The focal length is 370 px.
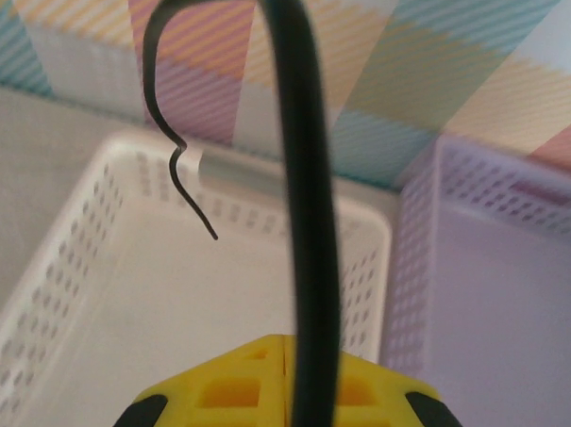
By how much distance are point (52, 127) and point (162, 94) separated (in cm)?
10.6

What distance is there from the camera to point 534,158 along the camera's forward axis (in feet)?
1.11

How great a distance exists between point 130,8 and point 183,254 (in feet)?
0.61

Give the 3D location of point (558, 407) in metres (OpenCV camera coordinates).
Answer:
(0.238, 0.170, 0.322)

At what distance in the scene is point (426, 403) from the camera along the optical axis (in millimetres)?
60

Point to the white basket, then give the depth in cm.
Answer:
(74, 270), 24.5 cm

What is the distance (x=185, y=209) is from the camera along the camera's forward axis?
0.31 metres

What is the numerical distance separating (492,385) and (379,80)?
27.4 cm

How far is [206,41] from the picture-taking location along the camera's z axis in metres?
0.28

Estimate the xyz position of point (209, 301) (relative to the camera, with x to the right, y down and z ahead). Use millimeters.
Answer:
(-60, 70, 294)

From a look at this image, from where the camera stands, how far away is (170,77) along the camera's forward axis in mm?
314

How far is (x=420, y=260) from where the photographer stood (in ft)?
0.92

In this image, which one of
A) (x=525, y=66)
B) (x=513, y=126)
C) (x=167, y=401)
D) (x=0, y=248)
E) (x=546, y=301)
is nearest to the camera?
(x=167, y=401)

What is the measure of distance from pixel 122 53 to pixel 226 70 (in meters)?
0.09

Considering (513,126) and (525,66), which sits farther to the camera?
(513,126)

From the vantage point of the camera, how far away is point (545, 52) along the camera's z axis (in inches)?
9.73

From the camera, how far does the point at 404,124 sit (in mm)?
324

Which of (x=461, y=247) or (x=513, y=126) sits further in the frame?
(x=461, y=247)
